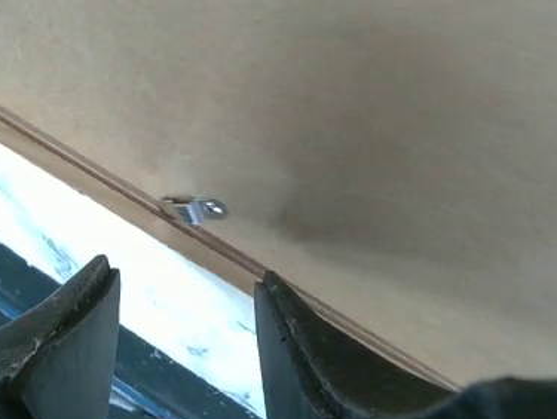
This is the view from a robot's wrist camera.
[request] Give me the range from the camera to the spot at (529, 314). Report lengths in inches.
[reply] 5.9
[request] How far is the spot at (303, 311) located from the spot at (531, 187), in inches?
[reply] 2.1
[request] Say the depth of the spot at (531, 187). Report lengths in inches.
[reply] 4.9
[request] Is the spot at (205, 219) more distant from the camera than 4.8 inches? (Y/N)
[reply] Y
